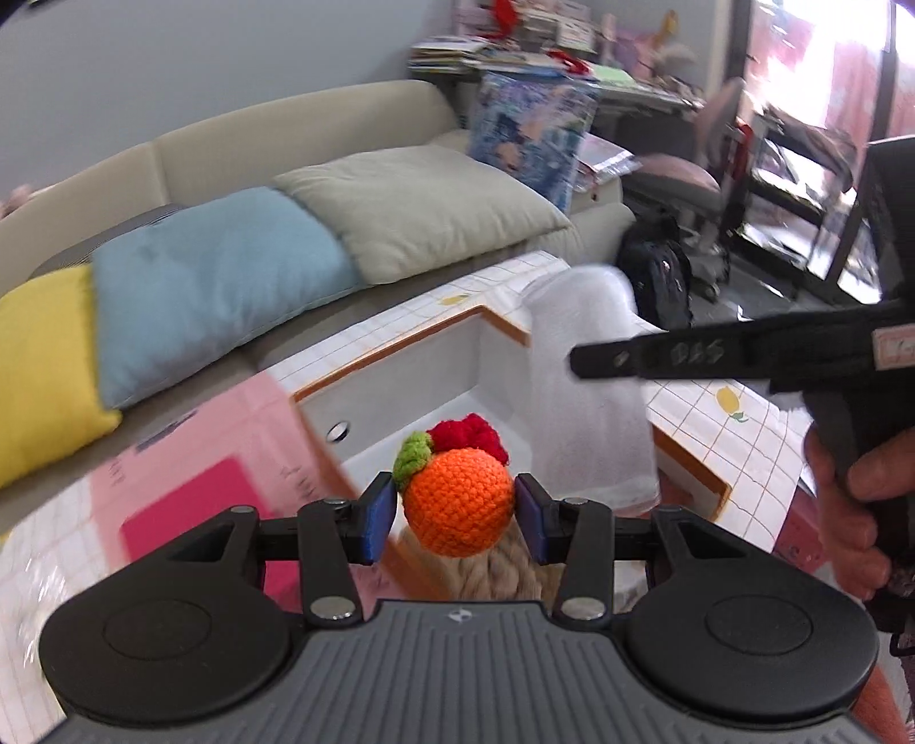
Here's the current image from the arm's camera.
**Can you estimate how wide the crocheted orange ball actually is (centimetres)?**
It's about 3.8 centimetres across.

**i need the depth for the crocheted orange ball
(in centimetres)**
Approximately 13.2 centimetres.

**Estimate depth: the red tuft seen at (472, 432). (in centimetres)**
Roughly 15.8 centimetres from the viewpoint.

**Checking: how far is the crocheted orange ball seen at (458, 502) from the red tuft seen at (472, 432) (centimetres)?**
~3.3 centimetres

